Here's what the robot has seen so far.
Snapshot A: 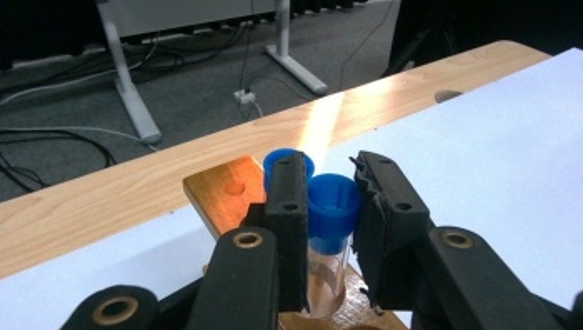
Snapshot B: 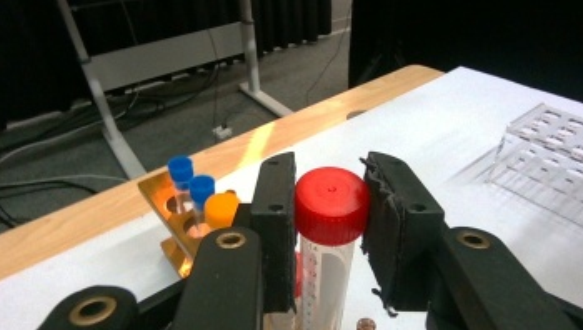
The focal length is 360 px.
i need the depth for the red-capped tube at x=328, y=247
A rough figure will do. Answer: 91 mm
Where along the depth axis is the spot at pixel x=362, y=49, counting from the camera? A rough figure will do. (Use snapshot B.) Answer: 1573 mm
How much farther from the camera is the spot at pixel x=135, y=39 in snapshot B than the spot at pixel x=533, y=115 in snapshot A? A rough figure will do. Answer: 1452 mm
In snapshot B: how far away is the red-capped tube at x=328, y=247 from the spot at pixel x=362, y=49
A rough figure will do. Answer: 1599 mm
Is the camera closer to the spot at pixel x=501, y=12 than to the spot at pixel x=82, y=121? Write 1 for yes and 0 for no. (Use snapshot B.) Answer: 1
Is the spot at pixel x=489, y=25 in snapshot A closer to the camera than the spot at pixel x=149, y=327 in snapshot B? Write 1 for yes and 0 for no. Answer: 0
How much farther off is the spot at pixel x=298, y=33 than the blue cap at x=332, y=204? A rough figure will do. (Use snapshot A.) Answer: 2017 mm
